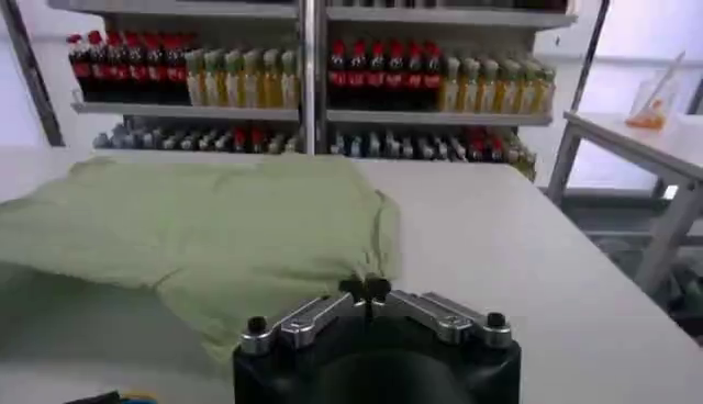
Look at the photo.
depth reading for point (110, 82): 1.39 meters
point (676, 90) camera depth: 1.11 meters
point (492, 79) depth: 1.38 meters
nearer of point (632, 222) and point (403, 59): point (403, 59)
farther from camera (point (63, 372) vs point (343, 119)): point (343, 119)
